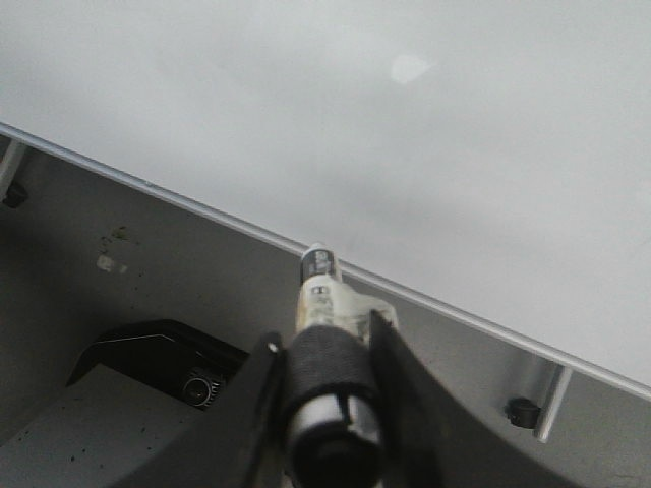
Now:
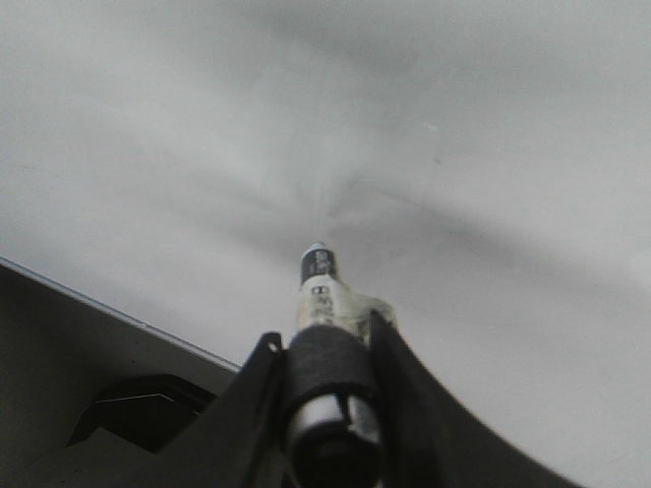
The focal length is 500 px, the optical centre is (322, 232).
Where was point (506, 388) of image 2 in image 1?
[541, 141]
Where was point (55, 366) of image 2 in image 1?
[52, 313]
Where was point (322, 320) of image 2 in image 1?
moved
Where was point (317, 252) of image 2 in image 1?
moved
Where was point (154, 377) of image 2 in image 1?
[153, 322]
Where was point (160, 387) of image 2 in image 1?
[160, 329]
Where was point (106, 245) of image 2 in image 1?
[108, 43]
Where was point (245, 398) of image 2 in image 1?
on the gripper
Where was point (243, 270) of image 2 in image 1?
[257, 33]
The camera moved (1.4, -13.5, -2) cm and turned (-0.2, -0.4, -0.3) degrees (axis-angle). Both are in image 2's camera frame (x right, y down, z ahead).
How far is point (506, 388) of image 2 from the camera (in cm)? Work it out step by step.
Match in image 1: (541, 141)
Lens distortion: small
Without the rotation = (541, 141) rotated by (0.2, 0.4, 0.3) degrees = (546, 140)
Shift in y = 140 - 388 = -248 px
Pixels from centre = 140 - 232 = -92 px
Depth = (focal length · move down - pixels from centre · move ahead) / shift = (500 · (-13.5) - (-92) · (-2)) / (-248) = (-6750 - 184) / (-248) = -6934 / (-248) = 28.0 cm
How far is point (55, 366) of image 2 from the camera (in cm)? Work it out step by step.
Match in image 1: (52, 313)
Lens distortion: small
Without the rotation = (52, 313) rotated by (0.2, 0.4, 0.3) degrees = (56, 310)
Shift in y = 310 - 366 = -56 px
Pixels from centre = 310 - 232 = 78 px
Depth = (focal length · move down - pixels from centre · move ahead) / shift = (500 · (-13.5) - 78 · (-2)) / (-56) = (-6750 - (-156)) / (-56) = -6594 / (-56) = 117.8 cm
